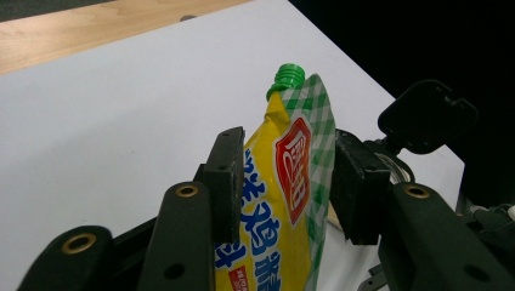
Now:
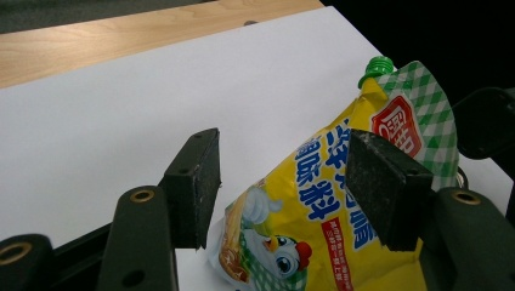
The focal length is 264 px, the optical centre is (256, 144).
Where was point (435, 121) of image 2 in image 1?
[323, 163]
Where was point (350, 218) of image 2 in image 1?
[255, 270]
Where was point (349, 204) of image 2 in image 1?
[254, 250]
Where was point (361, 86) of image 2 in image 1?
[268, 100]
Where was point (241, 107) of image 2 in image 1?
[173, 117]
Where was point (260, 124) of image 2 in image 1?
[196, 134]
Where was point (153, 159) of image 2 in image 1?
[62, 191]
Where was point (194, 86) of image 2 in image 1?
[116, 98]
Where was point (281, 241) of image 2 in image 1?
out of view
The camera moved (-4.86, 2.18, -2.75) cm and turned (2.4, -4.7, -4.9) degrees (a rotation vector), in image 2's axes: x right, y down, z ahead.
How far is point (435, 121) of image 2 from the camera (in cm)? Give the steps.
In image 1: (323, 163)
Lens distortion: small
Without the rotation = (323, 163) rotated by (-2.4, 4.7, 4.9) degrees = (345, 182)
Shift in x = 345 - 435 = -90 px
Pixels from centre = 345 - 256 = 89 px
Depth = (focal length × move right - pixels from centre × move ahead) / shift = (264 × (-4.86) - 89 × (-2.75)) / (-90) = (-1283.04 - (-244.75)) / (-90) = -1038.29 / (-90) = 11.5 cm
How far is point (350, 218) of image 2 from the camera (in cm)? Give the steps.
In image 1: (255, 270)
Lens distortion: small
Without the rotation = (255, 270) rotated by (-2.4, 4.7, 4.9) degrees = (265, 284)
Shift in x = 265 - 350 = -85 px
Pixels from centre = 265 - 256 = 9 px
Depth = (focal length × move right - pixels from centre × move ahead) / shift = (264 × (-4.86) - 9 × (-2.75)) / (-85) = (-1283.04 - (-24.75)) / (-85) = -1258.29 / (-85) = 14.8 cm
